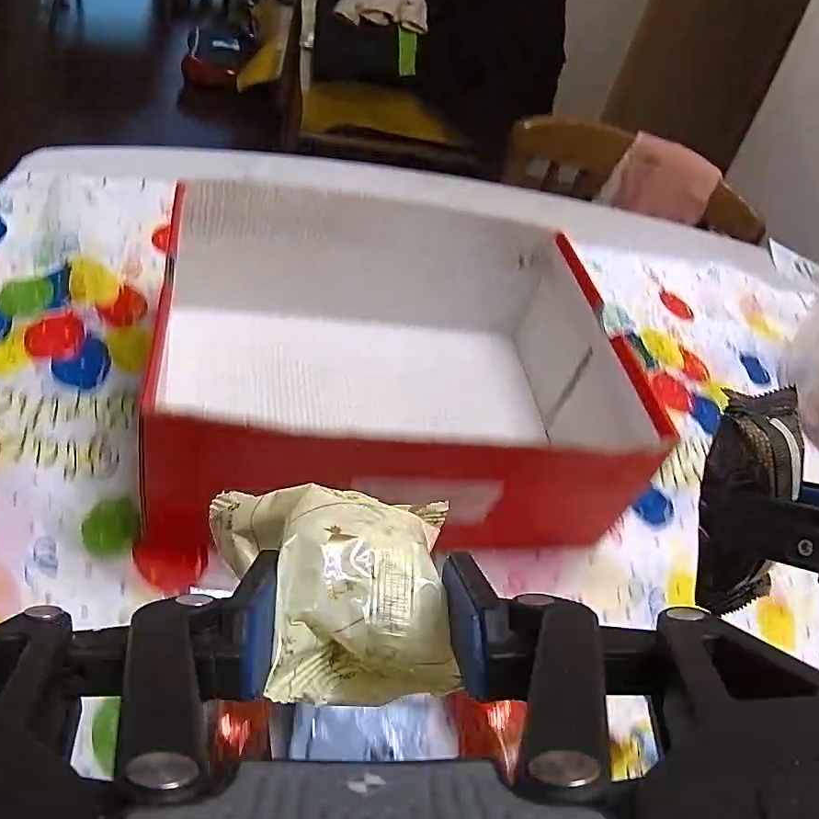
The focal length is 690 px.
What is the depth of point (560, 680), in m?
0.08
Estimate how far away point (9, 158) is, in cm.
189.6
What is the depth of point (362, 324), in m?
0.53
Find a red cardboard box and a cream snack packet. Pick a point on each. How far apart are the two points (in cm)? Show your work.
Red cardboard box: pixel (404, 352), depth ≈ 51.6 cm
Cream snack packet: pixel (358, 597), depth ≈ 13.8 cm
Difference across the image ≈ 8.4 cm
Depth difference = 51.6 − 13.8 = 37.8 cm
Straight-line distance = √(difference across the image² + depth difference²) = √(8.4² + 37.8²) = 38.7 cm
